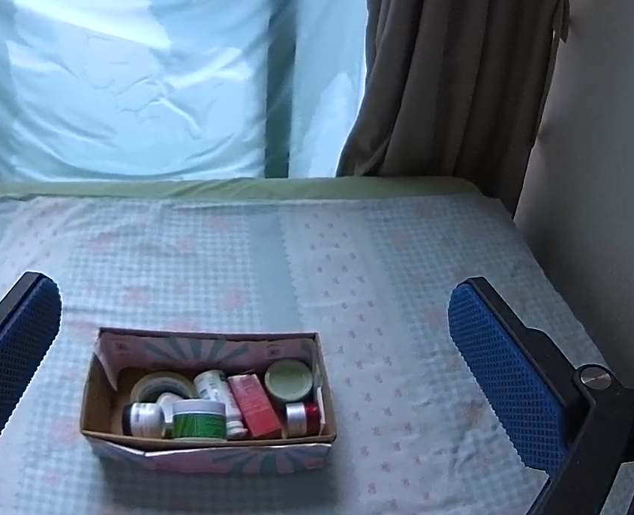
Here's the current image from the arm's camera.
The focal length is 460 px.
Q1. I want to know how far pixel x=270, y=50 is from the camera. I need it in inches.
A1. 42.7 inches

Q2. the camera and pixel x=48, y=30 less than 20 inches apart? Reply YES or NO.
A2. NO

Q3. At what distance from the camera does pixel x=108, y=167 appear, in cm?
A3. 125.7 centimeters

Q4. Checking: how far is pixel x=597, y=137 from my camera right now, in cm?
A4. 87.9 centimeters

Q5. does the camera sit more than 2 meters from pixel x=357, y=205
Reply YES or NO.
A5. NO

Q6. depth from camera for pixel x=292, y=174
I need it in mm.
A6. 1362 millimeters

